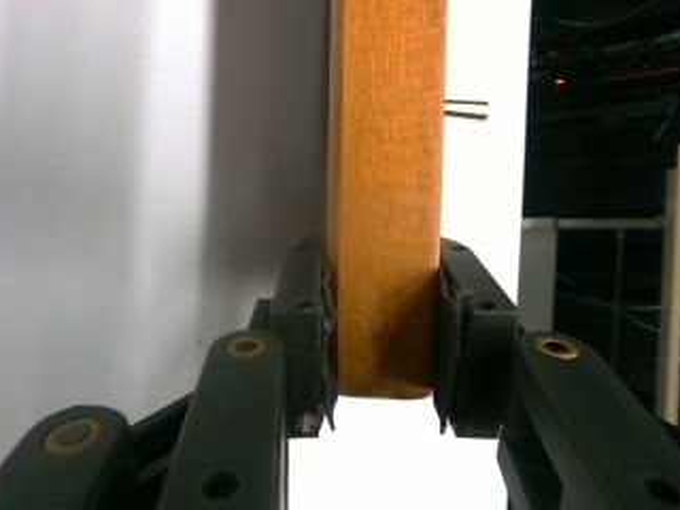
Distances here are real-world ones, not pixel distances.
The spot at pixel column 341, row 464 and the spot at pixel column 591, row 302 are 181.3 cm apart.
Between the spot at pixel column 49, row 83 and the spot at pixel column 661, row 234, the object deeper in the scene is the spot at pixel column 661, row 234.
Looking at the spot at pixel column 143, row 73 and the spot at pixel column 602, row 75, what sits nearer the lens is the spot at pixel column 143, row 73.
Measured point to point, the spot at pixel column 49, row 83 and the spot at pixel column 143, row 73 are 2.6 cm apart.
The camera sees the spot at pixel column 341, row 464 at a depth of 21.2 cm.
